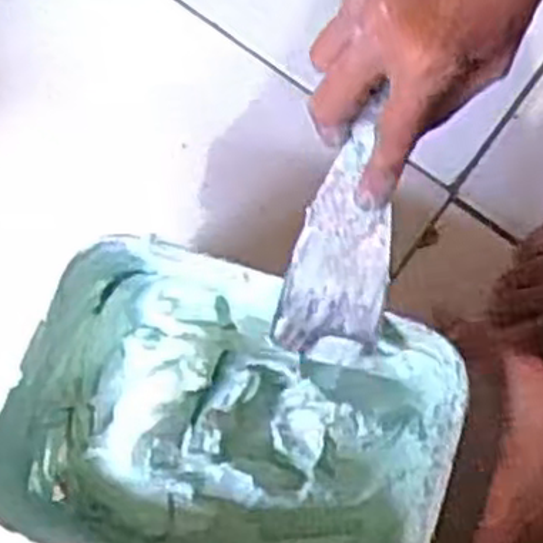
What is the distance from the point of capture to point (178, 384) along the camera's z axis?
1.467 ft

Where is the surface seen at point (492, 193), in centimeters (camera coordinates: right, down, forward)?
(12.9, -4.5, 55.1)

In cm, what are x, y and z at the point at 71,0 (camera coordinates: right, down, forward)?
(-12.2, -16.4, 57.0)

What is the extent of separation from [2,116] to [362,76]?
27.1 centimetres

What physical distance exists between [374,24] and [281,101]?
0.640 feet

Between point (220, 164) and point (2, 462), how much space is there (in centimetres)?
20.3

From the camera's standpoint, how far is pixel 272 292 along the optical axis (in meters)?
0.443

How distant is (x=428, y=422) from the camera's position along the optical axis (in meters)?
0.475

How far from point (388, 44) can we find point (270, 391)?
0.639 feet

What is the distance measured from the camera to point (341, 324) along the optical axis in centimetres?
44.0

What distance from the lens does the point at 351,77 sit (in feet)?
1.257

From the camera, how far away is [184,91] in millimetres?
563

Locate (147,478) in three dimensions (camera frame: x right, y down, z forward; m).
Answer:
(-0.056, 0.092, 0.453)

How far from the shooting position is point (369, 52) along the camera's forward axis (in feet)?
1.224

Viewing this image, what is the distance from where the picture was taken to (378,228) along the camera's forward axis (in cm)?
43.2

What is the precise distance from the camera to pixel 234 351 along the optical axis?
465 mm
